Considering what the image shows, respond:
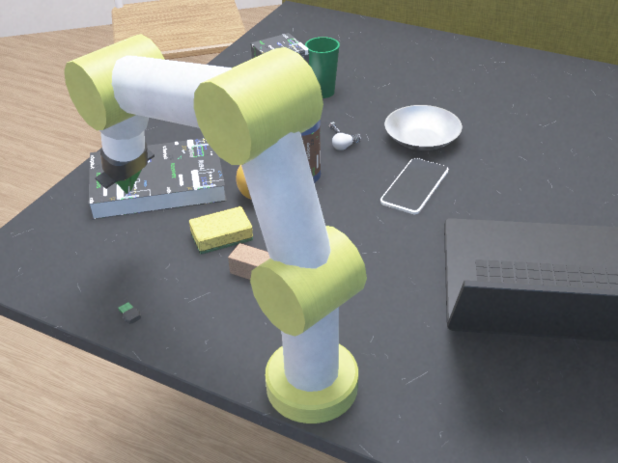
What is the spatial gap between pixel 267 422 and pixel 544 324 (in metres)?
0.379

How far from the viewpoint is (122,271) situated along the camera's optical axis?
1.209 metres

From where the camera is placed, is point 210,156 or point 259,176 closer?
point 259,176

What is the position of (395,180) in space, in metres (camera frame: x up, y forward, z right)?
(0.087, 1.358, 0.149)

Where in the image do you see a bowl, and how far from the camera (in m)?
[423,126], 1.494 m

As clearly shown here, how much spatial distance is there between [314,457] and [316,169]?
85.0 centimetres

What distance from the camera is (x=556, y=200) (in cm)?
131.9

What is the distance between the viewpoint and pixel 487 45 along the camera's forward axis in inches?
68.87

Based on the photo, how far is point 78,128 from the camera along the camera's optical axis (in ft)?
10.062

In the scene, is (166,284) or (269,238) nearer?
(269,238)

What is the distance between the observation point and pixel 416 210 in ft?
4.244

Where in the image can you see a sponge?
[221, 230]

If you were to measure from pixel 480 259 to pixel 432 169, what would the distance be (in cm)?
24.8

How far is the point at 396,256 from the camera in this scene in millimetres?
1221

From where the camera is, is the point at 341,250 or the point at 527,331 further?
the point at 527,331

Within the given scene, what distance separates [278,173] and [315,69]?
784 millimetres

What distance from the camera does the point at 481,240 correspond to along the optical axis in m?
1.226

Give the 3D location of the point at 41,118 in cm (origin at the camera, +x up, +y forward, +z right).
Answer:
(45.1, 313.4, -106.5)

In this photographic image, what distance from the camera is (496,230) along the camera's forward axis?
4.083 ft
